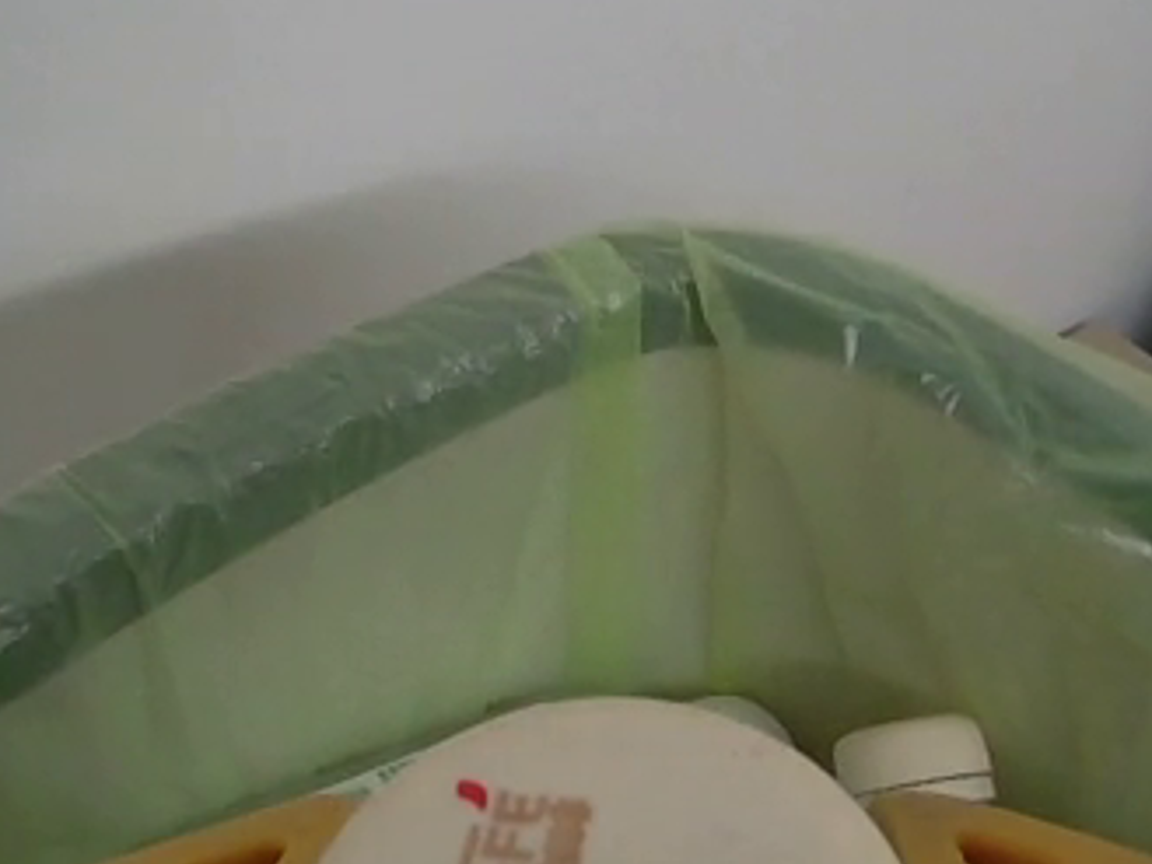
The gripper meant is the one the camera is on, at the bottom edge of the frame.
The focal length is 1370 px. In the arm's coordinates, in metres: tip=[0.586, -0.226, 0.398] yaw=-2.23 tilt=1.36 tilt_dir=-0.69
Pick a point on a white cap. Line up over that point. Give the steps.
White cap: pixel (933, 753)
Where the gripper would land: (624, 849)
Gap right in the image: about 0.084 m
Gap up in the image: about 0.116 m
Image right, in the arm's axes = (cos(yaw), sin(yaw)) = (cos(-2.23), sin(-2.23)) = (-0.612, -0.790)
Image up, in the arm's axes = (-sin(yaw), cos(yaw)) = (0.790, -0.612)
Move = gap right * image right + gap up * image up = 0.084 * (-0.612, -0.790) + 0.116 * (0.790, -0.612) = (0.040, -0.137) m
Goal = tip + move = (0.586, -0.226) + (0.040, -0.137) = (0.626, -0.363) m
Length of the move = sqrt(0.040^2 + (-0.137)^2) = 0.143 m
Already lined up (within 0.02 m)? 0.143 >= 0.02, so no
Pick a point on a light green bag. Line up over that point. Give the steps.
Light green bag: pixel (653, 463)
Where the gripper would land: (624, 849)
Gap right in the image: about 0.021 m
Gap up in the image: about 0.157 m
Image right, in the arm's axes = (cos(yaw), sin(yaw)) = (cos(-2.23), sin(-2.23)) = (-0.612, -0.790)
Image up, in the arm's axes = (-sin(yaw), cos(yaw)) = (0.790, -0.612)
Move = gap right * image right + gap up * image up = 0.021 * (-0.612, -0.790) + 0.157 * (0.790, -0.612) = (0.111, -0.113) m
Goal = tip + move = (0.586, -0.226) + (0.111, -0.113) = (0.697, -0.339) m
Length of the move = sqrt(0.111^2 + (-0.113)^2) = 0.158 m
Already lined up (within 0.02 m)? 0.158 >= 0.02, so no
